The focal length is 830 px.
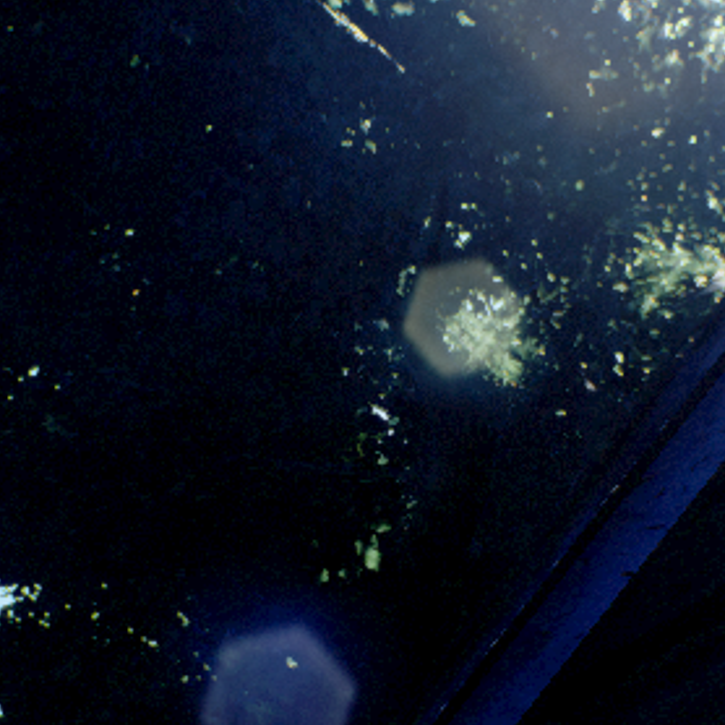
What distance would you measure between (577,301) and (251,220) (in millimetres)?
7779

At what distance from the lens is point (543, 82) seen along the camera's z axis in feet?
46.1

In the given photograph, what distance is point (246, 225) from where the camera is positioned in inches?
556

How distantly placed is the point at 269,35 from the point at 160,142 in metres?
2.40

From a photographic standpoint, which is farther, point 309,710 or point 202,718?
point 202,718

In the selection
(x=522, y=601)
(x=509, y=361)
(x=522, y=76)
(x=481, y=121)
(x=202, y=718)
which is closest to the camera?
(x=522, y=601)

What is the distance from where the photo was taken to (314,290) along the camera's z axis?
12698 millimetres

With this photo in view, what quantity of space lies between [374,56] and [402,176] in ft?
12.3

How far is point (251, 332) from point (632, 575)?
1066 cm

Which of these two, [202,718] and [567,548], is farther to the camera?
[202,718]

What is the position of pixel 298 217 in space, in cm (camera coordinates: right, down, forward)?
(-111, -246, 1544)

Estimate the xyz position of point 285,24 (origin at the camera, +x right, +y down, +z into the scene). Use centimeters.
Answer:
(-103, -452, 1230)

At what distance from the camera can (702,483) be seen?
1.85 m

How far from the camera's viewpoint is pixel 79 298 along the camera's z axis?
57.2ft

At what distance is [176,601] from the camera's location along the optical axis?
18.6 metres

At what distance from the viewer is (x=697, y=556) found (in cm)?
227

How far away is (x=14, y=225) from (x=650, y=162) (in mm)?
9680

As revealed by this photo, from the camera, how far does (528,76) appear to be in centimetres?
1522

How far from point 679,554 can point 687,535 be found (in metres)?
0.06

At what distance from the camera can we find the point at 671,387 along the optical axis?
1890mm

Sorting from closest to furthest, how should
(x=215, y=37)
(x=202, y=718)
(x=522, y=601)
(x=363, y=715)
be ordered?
(x=522, y=601)
(x=215, y=37)
(x=363, y=715)
(x=202, y=718)

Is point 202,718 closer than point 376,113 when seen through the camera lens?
No

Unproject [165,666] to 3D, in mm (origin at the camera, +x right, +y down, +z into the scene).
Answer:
(-3890, 6059, 15916)
